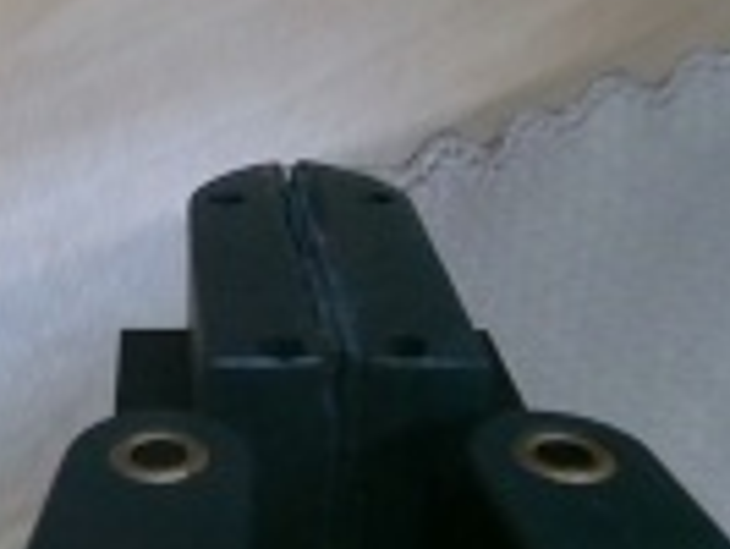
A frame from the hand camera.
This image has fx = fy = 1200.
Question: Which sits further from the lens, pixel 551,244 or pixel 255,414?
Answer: pixel 551,244

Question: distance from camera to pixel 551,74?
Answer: 8.2 inches

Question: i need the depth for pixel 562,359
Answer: 6.9 inches

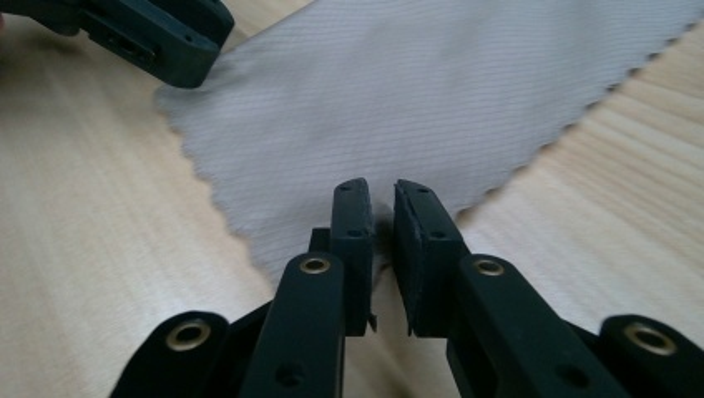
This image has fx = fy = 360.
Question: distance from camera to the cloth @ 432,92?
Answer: 5.7 inches

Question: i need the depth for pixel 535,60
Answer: 5.9 inches

